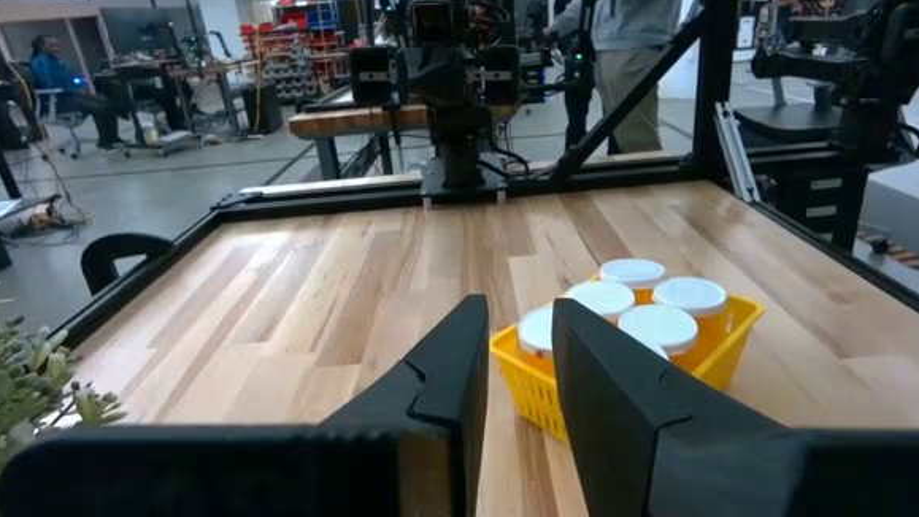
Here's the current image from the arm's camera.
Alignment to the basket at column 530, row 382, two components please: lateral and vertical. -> Shift it 2.0 cm to the right and 13.5 cm down.
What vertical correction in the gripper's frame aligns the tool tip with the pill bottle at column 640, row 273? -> The up/down move of the end effector in its own frame that lines it up with the pill bottle at column 640, row 273 is 9.3 cm down.
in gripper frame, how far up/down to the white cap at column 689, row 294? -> For the arm to point straight at the white cap at column 689, row 294, its up/down shift in the gripper's frame is 9.4 cm down.
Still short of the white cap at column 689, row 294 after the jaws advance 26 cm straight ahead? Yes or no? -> no
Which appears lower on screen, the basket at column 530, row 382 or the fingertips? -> In the shot, the basket at column 530, row 382 appears lower than the fingertips.
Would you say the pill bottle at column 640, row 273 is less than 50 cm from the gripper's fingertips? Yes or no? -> yes
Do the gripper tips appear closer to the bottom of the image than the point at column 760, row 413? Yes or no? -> No.
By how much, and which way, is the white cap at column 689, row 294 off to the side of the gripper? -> Close to 12.6 cm to the right.
